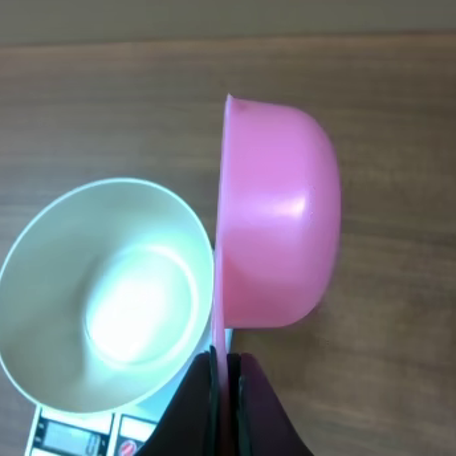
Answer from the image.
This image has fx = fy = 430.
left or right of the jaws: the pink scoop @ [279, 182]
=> Right, as far as I can tell.
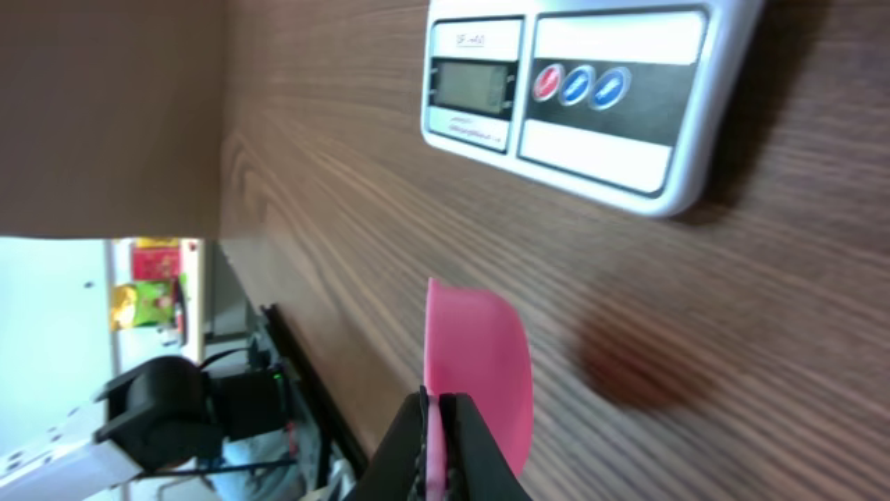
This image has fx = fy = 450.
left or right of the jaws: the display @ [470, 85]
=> Right, as far as I can tell.
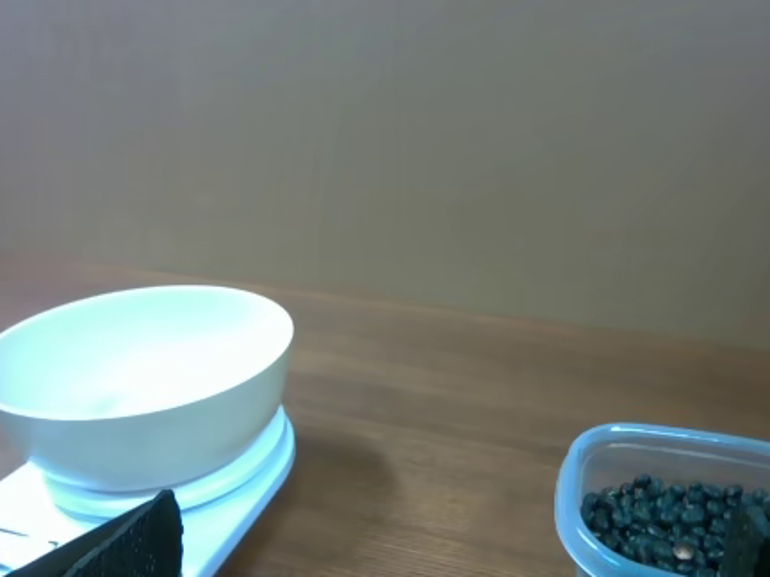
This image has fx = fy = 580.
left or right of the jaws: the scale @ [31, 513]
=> Left, as far as I can tell.
